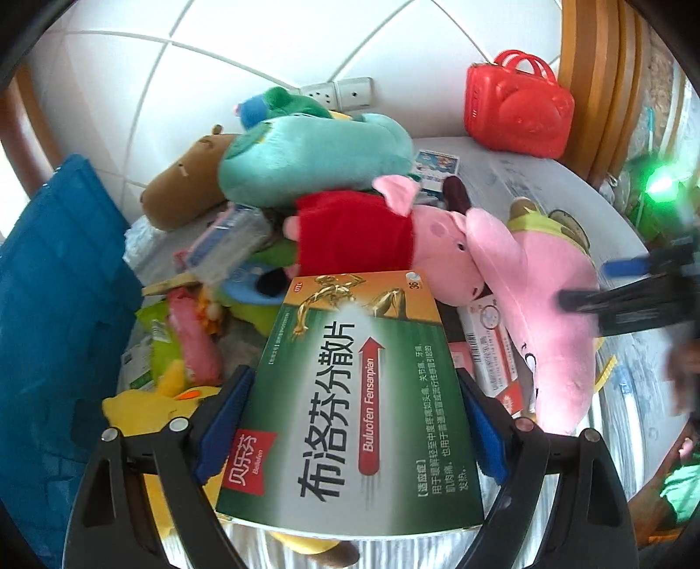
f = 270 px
pixel of the yellow plush: 149,407
pixel of the red toy bag: 516,110
the green medicine box @ 355,394 depth from viewpoint: 3.7 inches
true distance the point at 461,398 to the point at 204,169: 21.7 inches
the big teal plush distance to camera: 8.9 inches
